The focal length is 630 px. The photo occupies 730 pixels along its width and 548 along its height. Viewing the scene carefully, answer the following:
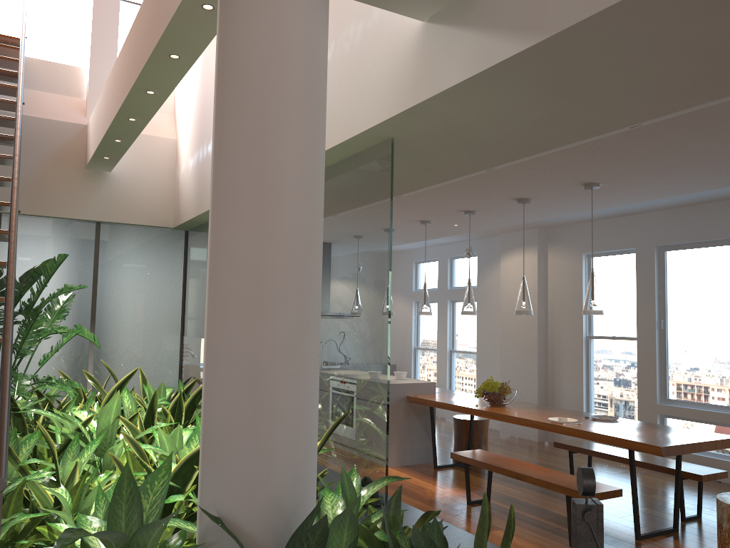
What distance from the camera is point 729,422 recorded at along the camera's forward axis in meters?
6.01

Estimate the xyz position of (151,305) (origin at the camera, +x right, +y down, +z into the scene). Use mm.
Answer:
(-1933, 287, 5723)

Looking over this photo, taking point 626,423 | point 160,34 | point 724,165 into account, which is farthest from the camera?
point 626,423

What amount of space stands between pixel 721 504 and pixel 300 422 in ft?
11.0

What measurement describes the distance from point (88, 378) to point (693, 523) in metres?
4.88

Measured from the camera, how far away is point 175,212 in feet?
18.8

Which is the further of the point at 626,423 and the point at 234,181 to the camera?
the point at 626,423

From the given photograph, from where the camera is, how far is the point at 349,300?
307 centimetres

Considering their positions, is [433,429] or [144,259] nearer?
[144,259]

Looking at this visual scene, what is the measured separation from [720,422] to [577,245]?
8.41ft

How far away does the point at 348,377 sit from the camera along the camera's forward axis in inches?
119

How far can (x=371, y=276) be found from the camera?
2.91 meters

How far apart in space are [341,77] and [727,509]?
11.1 ft

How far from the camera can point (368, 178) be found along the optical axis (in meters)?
2.98

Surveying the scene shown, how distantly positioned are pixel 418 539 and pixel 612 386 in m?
5.98

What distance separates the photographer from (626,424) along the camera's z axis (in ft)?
16.0

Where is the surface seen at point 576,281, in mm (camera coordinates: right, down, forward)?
(2579, 91, 7713)

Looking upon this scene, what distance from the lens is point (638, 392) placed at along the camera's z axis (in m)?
6.88

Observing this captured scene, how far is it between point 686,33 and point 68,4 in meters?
6.77

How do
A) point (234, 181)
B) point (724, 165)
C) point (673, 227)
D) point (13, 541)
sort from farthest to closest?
1. point (673, 227)
2. point (724, 165)
3. point (13, 541)
4. point (234, 181)

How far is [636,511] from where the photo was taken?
4314mm

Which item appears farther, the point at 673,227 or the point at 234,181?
the point at 673,227

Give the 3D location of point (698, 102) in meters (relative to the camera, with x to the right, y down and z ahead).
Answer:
(1.22, -0.63, 2.31)
